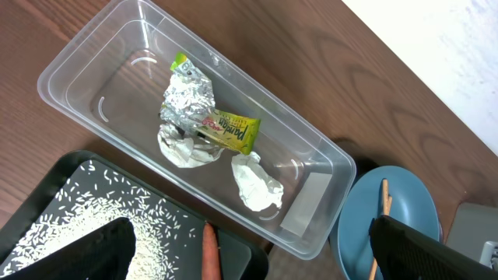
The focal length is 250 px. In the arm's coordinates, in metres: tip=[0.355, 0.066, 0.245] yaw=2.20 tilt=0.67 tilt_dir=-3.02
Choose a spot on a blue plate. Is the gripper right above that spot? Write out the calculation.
Blue plate: at (414, 211)
Going straight down, the gripper lands at: (180, 187)
Error right in the picture ≈ 0.382 m
Error up in the picture ≈ -0.044 m
Picture right, in the arm's axes = (cos(yaw), sin(yaw)) = (cos(2.20), sin(2.20)) = (-0.589, 0.808)
Picture up, in the arm's axes = (-sin(yaw), cos(yaw)) = (-0.808, -0.589)
Move = error right * picture right + error up * picture up = 0.382 * (-0.589, 0.808) + (-0.044) * (-0.808, -0.589) = (-0.189, 0.335) m
Target = tip + move = (0.355, 0.066) + (-0.189, 0.335) = (0.166, 0.401) m
Distance to move = sqrt((-0.189)^2 + 0.335^2) = 0.385 m
Lined up (within 0.02 m)? 0.385 >= 0.02, so no
